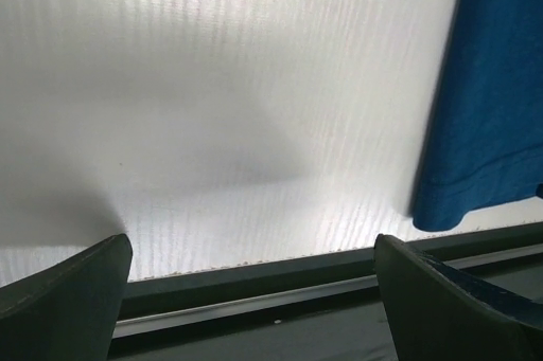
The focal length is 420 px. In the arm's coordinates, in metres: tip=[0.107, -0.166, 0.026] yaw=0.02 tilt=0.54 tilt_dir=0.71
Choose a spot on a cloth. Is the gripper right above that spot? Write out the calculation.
Cloth: at (510, 140)
Spot straight below the gripper: (229, 219)
Gap right in the image ≈ 0.145 m
Gap up in the image ≈ 0.009 m
Image right, in the arm's axes = (cos(yaw), sin(yaw)) = (cos(0.02), sin(0.02)) = (1.000, 0.020)
Image up, in the arm's axes = (-sin(yaw), cos(yaw)) = (-0.020, 1.000)
Move = gap right × image right + gap up × image up = 0.145 × (1.000, 0.020) + 0.009 × (-0.020, 1.000) = (0.145, 0.012) m
Goal = tip + move = (0.107, -0.166) + (0.145, 0.012) = (0.252, -0.154) m
Length of the move = √(0.145² + 0.012²) = 0.145 m
Lined up (within 0.02 m)? 0.145 ≥ 0.02, so no
